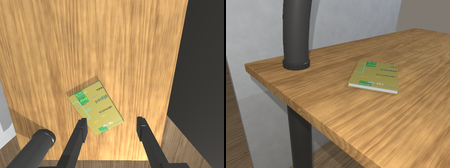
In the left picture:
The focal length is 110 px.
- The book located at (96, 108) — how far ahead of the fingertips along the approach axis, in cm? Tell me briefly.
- 24.6 cm from the fingertips.
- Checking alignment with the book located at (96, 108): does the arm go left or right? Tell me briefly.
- Easy: left.
